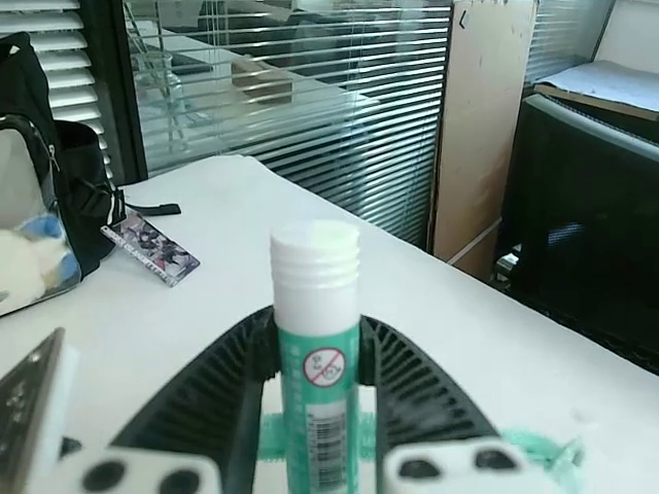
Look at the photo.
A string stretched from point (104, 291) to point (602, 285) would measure 0.602 meters.
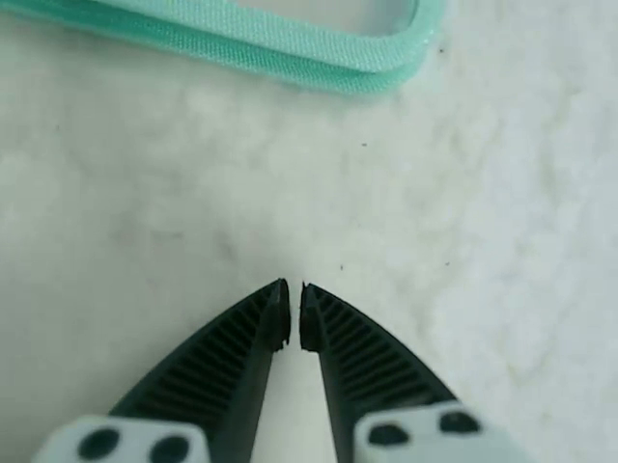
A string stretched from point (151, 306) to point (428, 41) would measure 0.139 meters.
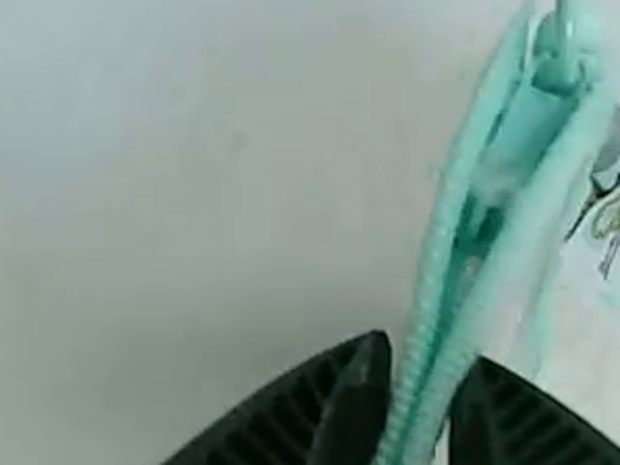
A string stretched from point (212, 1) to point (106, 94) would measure 0.054 meters.
